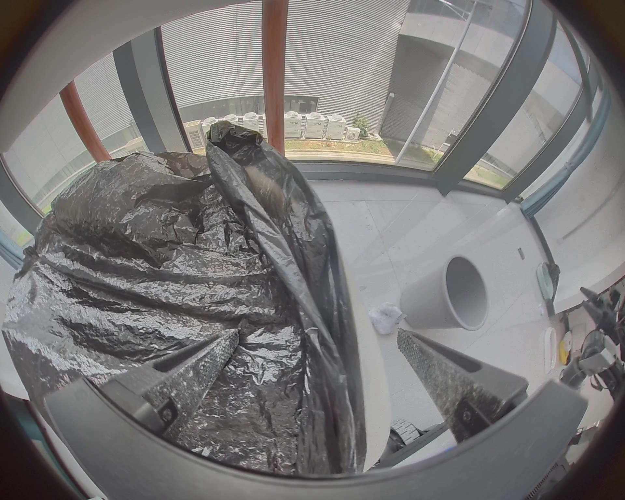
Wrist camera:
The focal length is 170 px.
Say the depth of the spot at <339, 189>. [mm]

about 785 millimetres

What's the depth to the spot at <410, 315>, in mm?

about 497 millimetres

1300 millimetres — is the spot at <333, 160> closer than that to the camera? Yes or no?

yes

